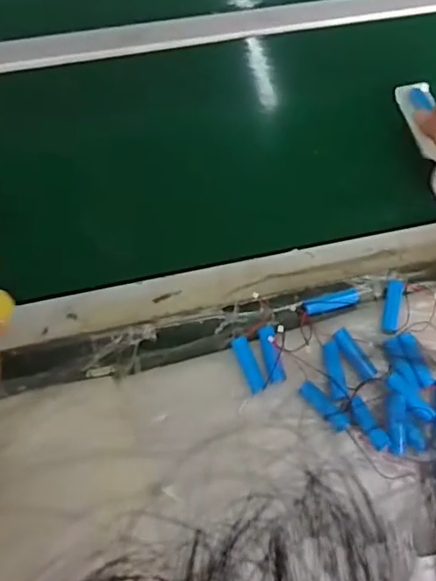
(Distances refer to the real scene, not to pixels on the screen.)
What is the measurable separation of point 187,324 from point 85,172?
34.4 cm

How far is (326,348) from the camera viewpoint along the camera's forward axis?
0.481m

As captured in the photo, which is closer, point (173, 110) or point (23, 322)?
point (23, 322)

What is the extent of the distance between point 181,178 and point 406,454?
0.529m

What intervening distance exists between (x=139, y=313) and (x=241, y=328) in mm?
94

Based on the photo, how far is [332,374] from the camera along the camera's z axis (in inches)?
18.55

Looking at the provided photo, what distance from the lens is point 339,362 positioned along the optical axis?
1.560 ft

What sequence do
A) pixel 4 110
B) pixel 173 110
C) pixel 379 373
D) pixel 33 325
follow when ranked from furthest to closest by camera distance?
pixel 173 110, pixel 4 110, pixel 33 325, pixel 379 373

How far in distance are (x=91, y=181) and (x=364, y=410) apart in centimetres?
49.3

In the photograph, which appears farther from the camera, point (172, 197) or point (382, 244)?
point (172, 197)

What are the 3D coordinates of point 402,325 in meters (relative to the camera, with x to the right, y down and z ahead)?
(0.164, 0.032, 0.486)

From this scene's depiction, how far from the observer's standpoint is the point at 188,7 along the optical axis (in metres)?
0.910

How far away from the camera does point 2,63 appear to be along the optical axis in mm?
696

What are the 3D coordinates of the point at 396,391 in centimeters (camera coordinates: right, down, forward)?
(14.7, 8.3, 44.8)

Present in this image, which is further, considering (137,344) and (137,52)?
(137,52)

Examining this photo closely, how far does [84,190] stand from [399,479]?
542 mm

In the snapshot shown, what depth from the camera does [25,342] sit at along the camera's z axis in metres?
0.511

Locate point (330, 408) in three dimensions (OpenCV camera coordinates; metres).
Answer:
(0.094, 0.100, 0.463)

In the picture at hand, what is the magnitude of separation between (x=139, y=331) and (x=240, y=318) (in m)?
0.090

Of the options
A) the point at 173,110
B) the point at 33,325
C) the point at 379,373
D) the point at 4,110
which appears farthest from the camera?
the point at 173,110

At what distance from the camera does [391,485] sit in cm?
43.7

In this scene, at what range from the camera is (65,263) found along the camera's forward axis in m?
0.774

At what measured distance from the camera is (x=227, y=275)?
0.526m
